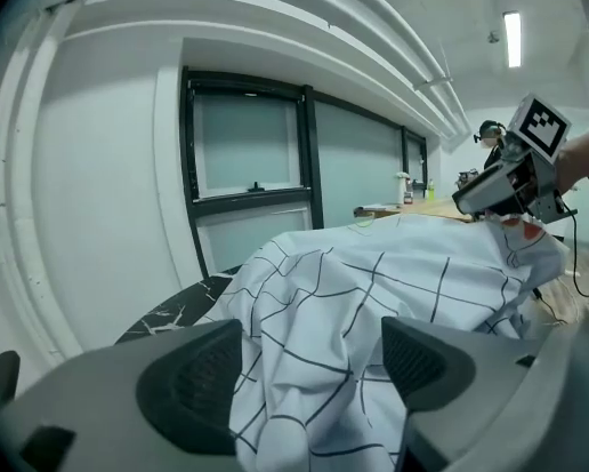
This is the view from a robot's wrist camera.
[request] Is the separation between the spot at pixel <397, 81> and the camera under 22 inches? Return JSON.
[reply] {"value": false}
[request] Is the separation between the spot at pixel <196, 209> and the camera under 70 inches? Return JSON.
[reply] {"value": true}
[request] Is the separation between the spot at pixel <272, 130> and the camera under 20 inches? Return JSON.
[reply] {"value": false}
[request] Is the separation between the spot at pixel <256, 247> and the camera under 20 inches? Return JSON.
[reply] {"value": false}
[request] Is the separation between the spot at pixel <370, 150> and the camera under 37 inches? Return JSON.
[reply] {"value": false}
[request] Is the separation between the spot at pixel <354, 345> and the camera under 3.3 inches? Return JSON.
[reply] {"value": false}
